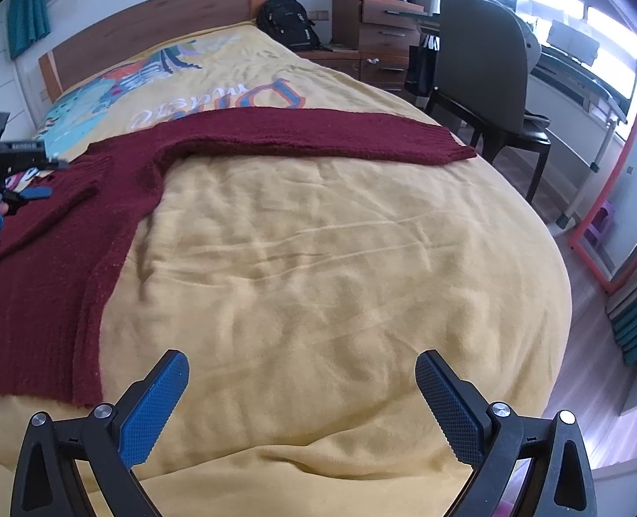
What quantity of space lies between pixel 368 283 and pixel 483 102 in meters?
0.907

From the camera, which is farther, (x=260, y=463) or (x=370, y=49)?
(x=370, y=49)

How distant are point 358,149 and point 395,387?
25.3cm

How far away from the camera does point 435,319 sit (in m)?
0.184

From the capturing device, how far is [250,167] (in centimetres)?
28.9

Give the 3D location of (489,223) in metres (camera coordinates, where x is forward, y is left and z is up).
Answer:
(0.247, -0.182, 0.039)

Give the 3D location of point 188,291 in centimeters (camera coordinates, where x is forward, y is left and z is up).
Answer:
(20.2, 10.5, -2.6)

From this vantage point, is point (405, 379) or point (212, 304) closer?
point (405, 379)

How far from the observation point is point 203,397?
0.155 meters

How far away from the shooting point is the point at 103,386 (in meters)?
0.146

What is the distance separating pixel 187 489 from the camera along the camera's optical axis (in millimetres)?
112

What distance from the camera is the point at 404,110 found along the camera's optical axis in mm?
436

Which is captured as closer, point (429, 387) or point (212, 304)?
point (429, 387)

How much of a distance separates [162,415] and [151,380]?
14 mm

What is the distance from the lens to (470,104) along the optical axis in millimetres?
745

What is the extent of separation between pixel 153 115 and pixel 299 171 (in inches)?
16.95

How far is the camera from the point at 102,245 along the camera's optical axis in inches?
8.33

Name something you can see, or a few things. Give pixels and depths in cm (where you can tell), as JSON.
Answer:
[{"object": "wooden headboard", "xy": [147, 29]}, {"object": "floor", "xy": [592, 306]}, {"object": "sweater", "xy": [54, 236]}, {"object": "black backpack", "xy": [290, 20]}, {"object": "grey chair", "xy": [482, 73], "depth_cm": 62.7}]
